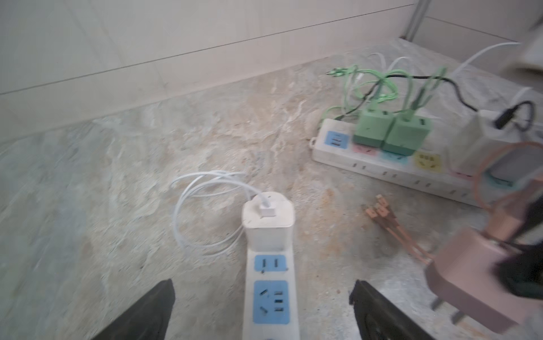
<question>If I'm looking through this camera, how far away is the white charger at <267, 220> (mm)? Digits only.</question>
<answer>167</answer>
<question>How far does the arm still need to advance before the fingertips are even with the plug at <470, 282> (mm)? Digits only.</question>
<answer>16</answer>
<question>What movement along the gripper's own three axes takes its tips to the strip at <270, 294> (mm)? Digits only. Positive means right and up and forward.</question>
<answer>(9, -89, 58)</answer>
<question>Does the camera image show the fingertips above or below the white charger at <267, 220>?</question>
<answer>below</answer>
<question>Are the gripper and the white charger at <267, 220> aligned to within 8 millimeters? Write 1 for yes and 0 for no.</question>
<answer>0</answer>
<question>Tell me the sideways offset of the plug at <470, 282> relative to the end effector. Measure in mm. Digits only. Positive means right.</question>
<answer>131</answer>
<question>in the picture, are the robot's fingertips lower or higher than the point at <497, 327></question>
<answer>higher</answer>
